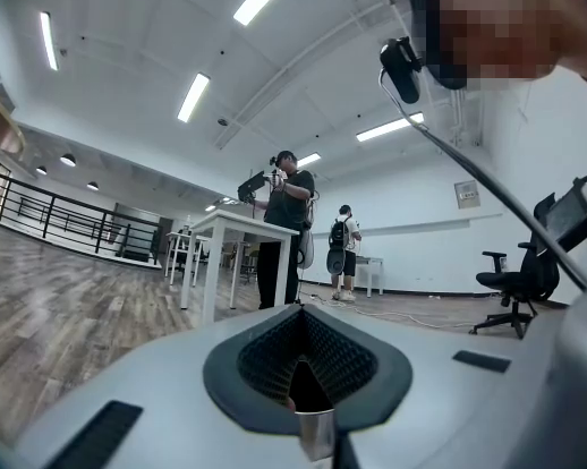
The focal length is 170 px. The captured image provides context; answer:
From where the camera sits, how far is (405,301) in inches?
95.19

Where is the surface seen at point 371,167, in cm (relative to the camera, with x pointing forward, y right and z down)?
(402.3, 202.8, -175.6)

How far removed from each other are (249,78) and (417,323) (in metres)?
4.33

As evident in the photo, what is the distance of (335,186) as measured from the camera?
15.493 ft

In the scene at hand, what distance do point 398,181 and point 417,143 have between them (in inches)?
38.34

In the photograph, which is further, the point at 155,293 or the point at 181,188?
the point at 181,188

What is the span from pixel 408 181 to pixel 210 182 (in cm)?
486.1

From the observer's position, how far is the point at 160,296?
1.53 meters

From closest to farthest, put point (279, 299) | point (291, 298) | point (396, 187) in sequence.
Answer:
point (279, 299) < point (291, 298) < point (396, 187)

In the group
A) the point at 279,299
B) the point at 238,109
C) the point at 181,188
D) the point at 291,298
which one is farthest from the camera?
the point at 181,188

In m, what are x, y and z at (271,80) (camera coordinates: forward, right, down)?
(2.276, -0.401, -2.607)

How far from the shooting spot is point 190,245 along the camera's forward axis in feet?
4.61

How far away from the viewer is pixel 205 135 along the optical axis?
12.486 feet

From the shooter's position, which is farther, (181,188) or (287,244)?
(181,188)

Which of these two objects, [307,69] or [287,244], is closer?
[287,244]

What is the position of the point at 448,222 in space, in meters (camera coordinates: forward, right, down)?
(2.702, 3.096, -0.199)

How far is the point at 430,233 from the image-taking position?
294.3 centimetres

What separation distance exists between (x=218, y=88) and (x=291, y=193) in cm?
311.4

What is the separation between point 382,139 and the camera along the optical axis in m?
3.16

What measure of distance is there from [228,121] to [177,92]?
131.5 centimetres

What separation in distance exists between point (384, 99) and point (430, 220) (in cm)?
253.6

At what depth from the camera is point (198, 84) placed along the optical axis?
5.804 feet

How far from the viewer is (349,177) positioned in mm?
4428
